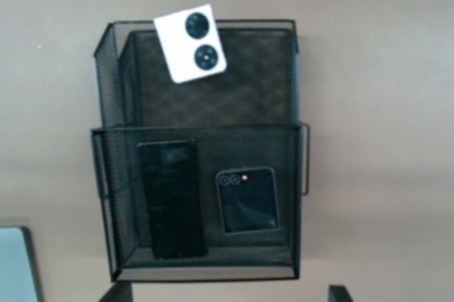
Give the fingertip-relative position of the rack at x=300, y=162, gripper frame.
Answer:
right: 6.9 cm, up: 4.2 cm and forward: 25.5 cm
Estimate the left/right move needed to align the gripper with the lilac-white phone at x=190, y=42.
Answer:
left: 6.9 cm
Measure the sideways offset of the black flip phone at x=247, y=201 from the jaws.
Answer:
right: 0.3 cm
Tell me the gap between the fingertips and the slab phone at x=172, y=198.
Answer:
26.8 cm
